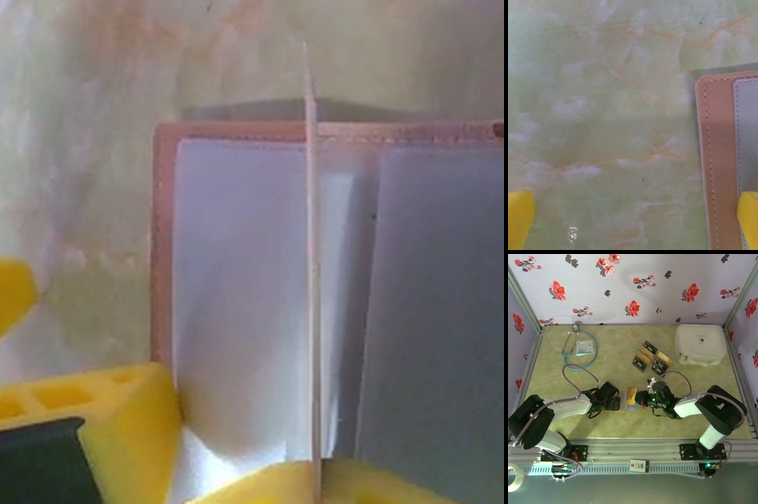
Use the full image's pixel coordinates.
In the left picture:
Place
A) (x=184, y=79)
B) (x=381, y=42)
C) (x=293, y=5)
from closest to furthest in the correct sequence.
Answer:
(x=381, y=42), (x=293, y=5), (x=184, y=79)

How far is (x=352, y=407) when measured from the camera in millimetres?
141

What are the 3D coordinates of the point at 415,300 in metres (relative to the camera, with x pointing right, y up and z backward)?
(0.025, -0.007, -0.128)

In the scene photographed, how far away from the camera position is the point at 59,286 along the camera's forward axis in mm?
258

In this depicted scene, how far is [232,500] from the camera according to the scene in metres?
0.084

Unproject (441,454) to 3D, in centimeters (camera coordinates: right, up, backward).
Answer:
(2.8, -2.9, -12.6)

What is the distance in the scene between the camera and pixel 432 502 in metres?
0.081

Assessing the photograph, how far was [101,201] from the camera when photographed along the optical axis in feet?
0.775

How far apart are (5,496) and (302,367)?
54mm

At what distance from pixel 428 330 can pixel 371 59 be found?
0.049 metres

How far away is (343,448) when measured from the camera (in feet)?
0.472

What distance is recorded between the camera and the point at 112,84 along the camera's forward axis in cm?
23.3

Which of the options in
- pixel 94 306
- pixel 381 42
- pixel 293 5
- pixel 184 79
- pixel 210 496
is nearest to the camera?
pixel 210 496

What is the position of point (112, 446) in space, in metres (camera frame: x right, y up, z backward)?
(-0.025, -0.034, -0.157)

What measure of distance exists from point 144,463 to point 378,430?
52 mm

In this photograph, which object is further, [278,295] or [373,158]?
[278,295]

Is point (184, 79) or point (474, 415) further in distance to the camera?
point (184, 79)

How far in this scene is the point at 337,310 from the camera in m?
0.143

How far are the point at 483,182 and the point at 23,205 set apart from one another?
0.202 meters

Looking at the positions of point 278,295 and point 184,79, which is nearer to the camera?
point 278,295

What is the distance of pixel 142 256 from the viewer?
0.702 ft

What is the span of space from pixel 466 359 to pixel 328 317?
0.030 m

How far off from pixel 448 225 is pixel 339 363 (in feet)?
0.109
